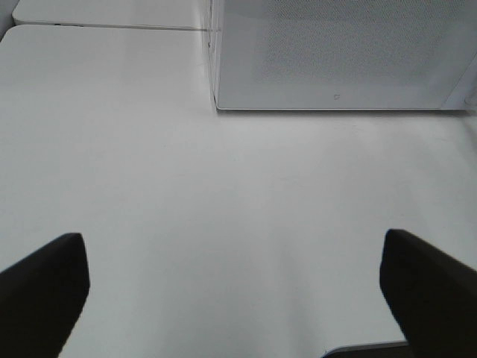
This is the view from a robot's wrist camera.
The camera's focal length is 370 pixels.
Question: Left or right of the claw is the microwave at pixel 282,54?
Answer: It's right for the microwave at pixel 282,54.

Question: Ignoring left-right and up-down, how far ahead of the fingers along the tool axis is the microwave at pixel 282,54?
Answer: The microwave at pixel 282,54 is 0.379 m ahead.

